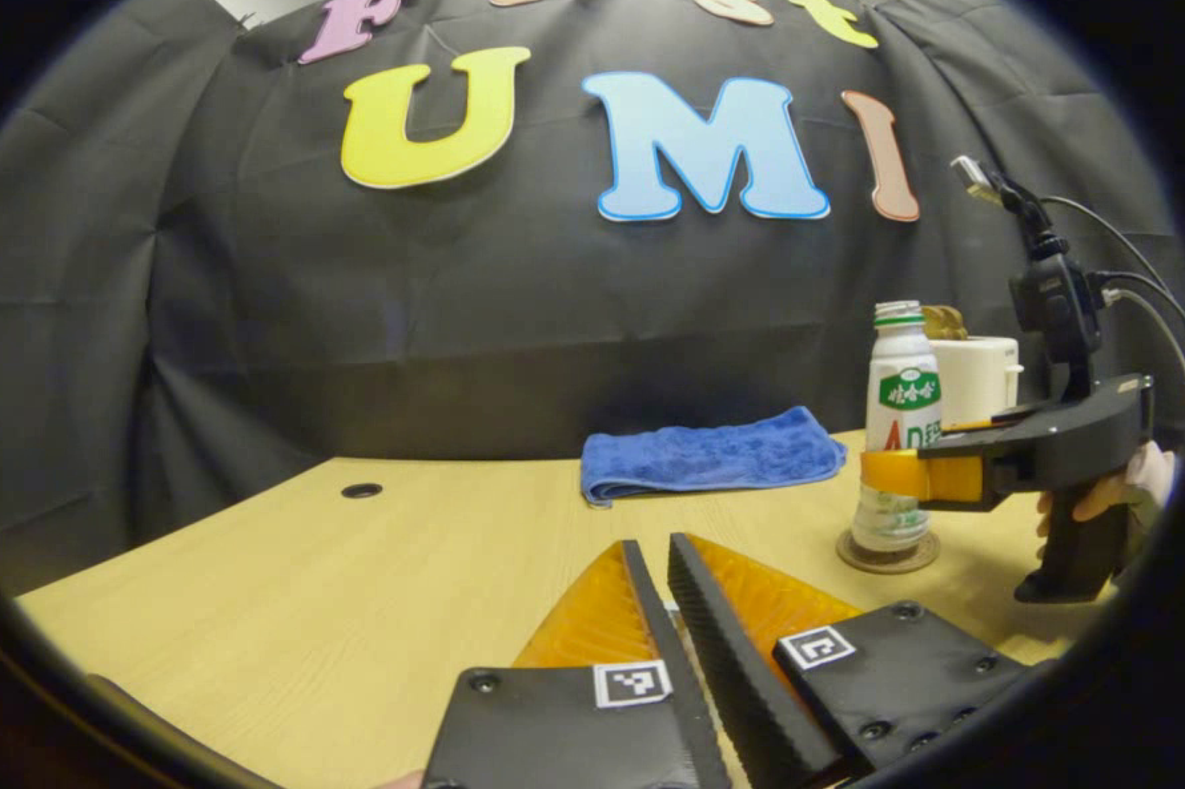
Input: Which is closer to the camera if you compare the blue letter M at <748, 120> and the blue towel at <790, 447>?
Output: The blue towel
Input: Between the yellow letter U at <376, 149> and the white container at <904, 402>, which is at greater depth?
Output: The yellow letter U
